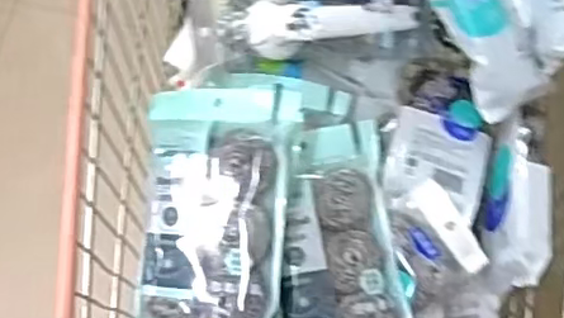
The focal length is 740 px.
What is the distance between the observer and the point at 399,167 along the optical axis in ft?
2.54

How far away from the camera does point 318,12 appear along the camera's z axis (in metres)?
0.75

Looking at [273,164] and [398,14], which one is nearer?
[273,164]

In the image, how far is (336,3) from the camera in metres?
0.76

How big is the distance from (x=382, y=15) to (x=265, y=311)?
1.087 ft

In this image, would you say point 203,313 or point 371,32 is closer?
point 203,313

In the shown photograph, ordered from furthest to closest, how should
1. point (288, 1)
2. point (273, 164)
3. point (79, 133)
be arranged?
point (288, 1) → point (273, 164) → point (79, 133)

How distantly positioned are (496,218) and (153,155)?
362 mm

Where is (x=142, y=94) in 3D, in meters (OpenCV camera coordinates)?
(-0.134, -0.062, 0.707)

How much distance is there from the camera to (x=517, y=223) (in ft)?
2.35

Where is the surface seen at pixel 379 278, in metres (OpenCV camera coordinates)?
(0.094, 0.114, 0.715)

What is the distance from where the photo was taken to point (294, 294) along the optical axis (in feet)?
2.29

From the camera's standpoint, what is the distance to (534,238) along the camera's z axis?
0.71 m

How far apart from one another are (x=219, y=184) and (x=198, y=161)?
0.03 meters

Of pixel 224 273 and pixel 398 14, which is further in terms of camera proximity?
pixel 398 14

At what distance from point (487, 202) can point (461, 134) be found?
0.255 feet

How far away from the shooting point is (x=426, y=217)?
0.76 meters

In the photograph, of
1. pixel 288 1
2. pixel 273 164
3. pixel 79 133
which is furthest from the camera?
pixel 288 1

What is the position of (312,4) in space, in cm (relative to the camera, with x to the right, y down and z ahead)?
(3.1, -16.0, 75.2)

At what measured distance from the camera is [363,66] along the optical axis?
2.704 ft

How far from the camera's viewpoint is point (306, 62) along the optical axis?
0.82 m

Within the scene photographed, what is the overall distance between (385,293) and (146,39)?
1.107 ft

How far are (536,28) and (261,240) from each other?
35.1cm
